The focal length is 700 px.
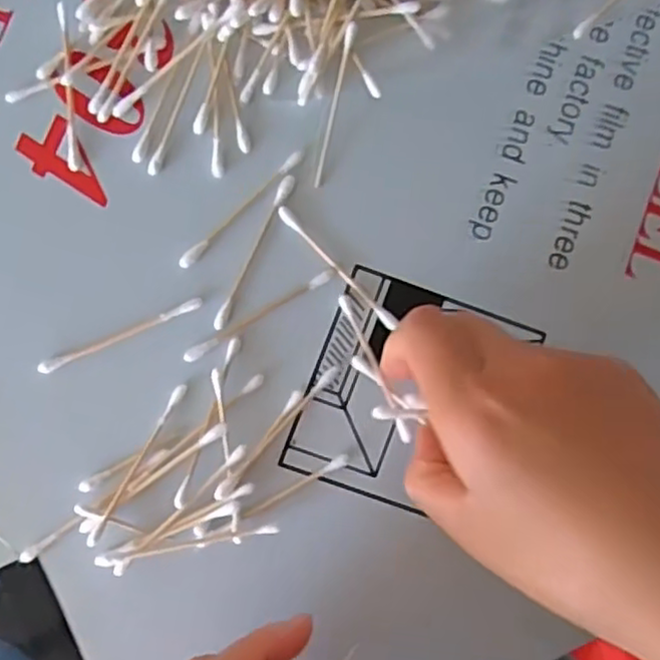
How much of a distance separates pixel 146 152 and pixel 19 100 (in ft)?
0.191

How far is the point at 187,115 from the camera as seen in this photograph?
30.2 centimetres

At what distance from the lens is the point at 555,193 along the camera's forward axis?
1.037 feet

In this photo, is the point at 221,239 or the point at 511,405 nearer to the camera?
the point at 511,405

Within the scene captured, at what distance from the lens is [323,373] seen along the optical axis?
0.984ft

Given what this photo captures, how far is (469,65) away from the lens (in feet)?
1.035

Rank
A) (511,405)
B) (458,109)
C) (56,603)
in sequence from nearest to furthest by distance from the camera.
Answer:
(511,405)
(56,603)
(458,109)

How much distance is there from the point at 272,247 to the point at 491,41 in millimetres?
137

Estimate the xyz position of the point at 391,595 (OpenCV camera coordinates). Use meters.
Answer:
(0.029, 0.124, 0.328)

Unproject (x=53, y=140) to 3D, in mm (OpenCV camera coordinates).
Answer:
(-118, -81, 301)

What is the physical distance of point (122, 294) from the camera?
0.296 m

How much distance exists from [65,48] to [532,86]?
205mm

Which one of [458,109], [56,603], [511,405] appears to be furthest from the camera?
[458,109]

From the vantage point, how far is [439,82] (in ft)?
1.024

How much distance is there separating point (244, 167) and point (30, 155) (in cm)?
9.1

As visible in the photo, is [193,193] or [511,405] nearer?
[511,405]

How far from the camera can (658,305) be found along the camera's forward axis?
1.045 ft

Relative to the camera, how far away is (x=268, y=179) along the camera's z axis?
0.304 metres

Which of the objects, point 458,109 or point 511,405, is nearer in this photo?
point 511,405

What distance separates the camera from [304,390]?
0.299 m

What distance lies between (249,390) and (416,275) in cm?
8.8

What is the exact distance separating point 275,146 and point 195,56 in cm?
5.1

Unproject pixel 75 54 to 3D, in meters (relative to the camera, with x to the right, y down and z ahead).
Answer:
(-0.108, -0.117, 0.299)
